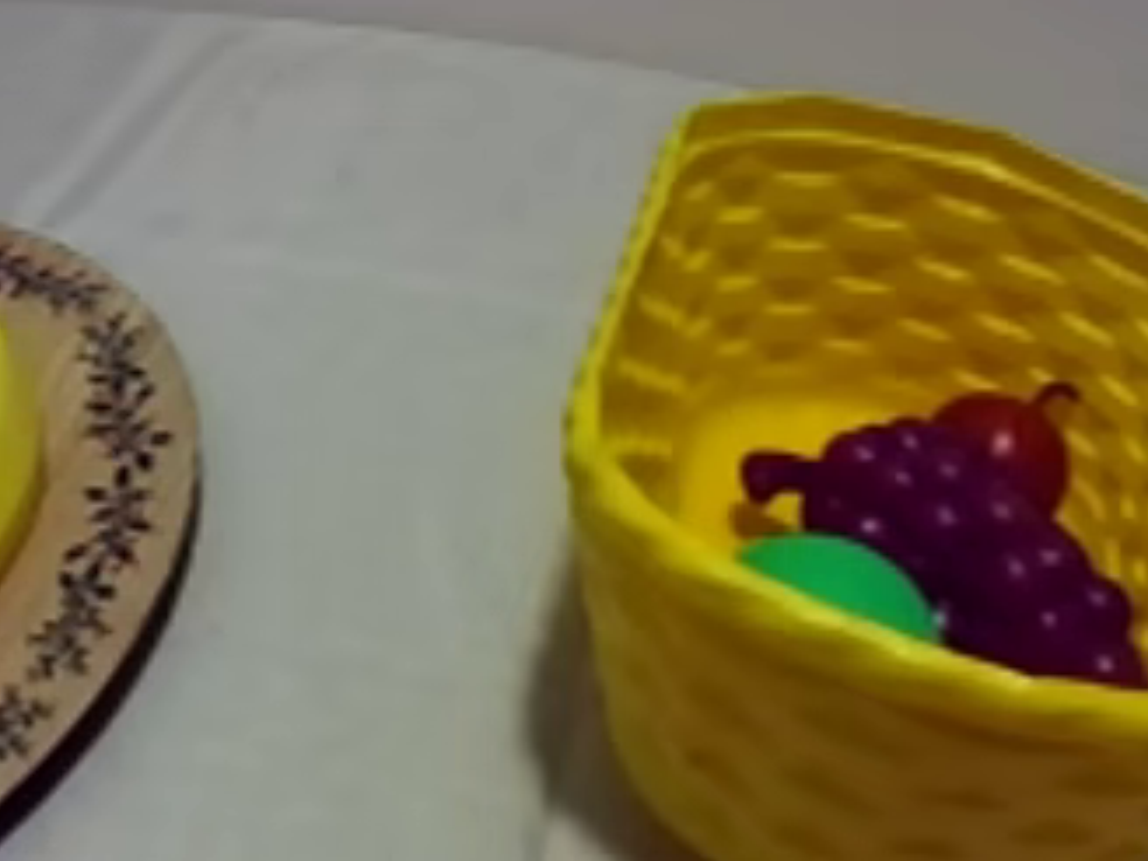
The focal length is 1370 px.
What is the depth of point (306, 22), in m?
0.567
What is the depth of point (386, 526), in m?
0.364
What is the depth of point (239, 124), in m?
0.492
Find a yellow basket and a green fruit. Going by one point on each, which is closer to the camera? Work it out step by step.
Yellow basket: at (880, 257), depth ≈ 40.4 cm
Green fruit: at (855, 561), depth ≈ 31.0 cm
Comparison: 31.0 < 40.4
Closer to the camera: green fruit
